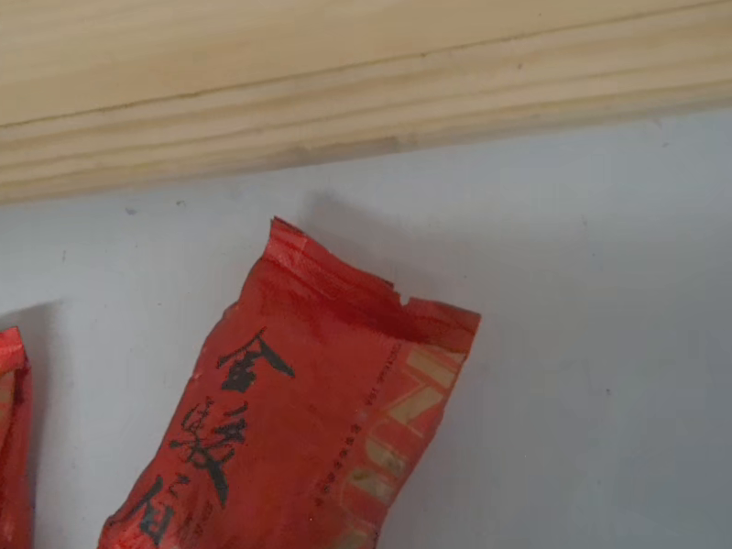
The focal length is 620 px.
Of point (x=275, y=404) and point (x=494, y=301), the more remote from the camera is point (x=494, y=301).
The camera sees point (x=9, y=214) at a depth of 17.6 cm.
The range from the camera to point (x=490, y=44) is 15.6 cm.
From the lens, point (x=242, y=330) is about 13.8 cm away.
The distance from the camera to point (x=617, y=417) comes out to 15.4 cm.
The estimated distance from point (x=9, y=214) to point (x=494, y=301) is 14.5 cm.
The direct distance between point (x=617, y=417) and point (x=275, y=404) works out to 7.9 cm.
